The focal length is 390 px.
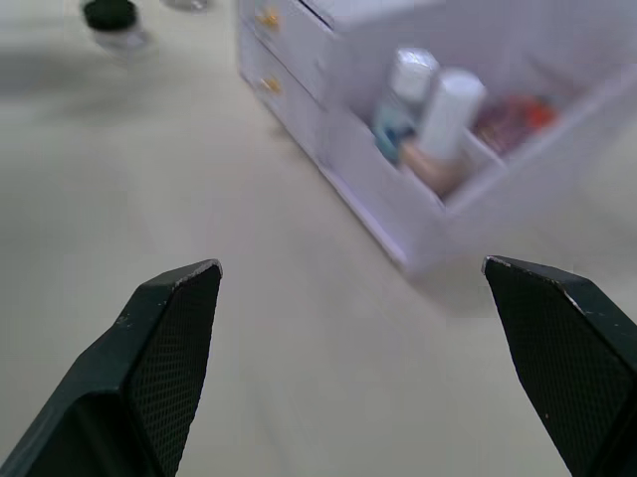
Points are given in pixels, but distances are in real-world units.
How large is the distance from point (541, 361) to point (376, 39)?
22.3cm

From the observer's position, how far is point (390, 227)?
268 millimetres

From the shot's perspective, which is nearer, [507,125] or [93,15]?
[507,125]

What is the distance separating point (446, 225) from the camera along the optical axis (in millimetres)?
228

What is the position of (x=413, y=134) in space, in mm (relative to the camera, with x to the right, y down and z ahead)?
(59, -65, 246)

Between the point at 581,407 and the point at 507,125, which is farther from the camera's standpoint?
the point at 507,125

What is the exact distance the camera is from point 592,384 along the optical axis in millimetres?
64

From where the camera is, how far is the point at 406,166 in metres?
0.249

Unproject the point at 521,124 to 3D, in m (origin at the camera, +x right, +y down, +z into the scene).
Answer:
(0.162, -0.091, 0.312)

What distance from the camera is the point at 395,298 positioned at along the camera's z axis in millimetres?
256

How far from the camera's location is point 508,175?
220mm

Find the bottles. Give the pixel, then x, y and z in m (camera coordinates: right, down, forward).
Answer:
[450, 111], at (0.072, -0.069, 0.214)

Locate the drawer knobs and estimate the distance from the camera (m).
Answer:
[269,17], 0.277 m

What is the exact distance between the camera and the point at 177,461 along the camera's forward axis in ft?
0.233

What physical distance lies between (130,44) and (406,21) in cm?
30.1

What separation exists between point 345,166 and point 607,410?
9.56 inches

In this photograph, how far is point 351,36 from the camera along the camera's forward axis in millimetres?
232

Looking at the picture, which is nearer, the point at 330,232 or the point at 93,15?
the point at 330,232
